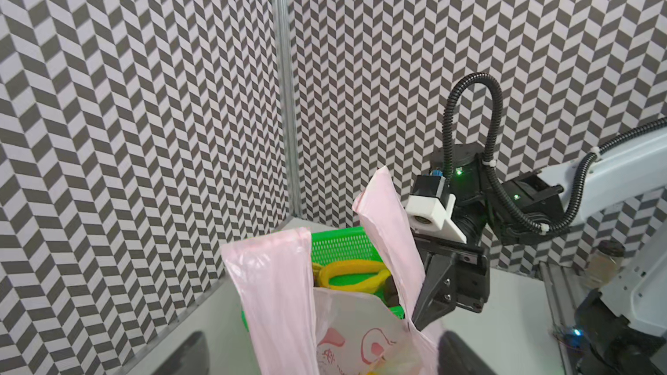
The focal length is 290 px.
Q: how much distance between gripper fingers and the plastic bag @ (x=269, y=263)
(Unit: inches)
A: 3.3 in.
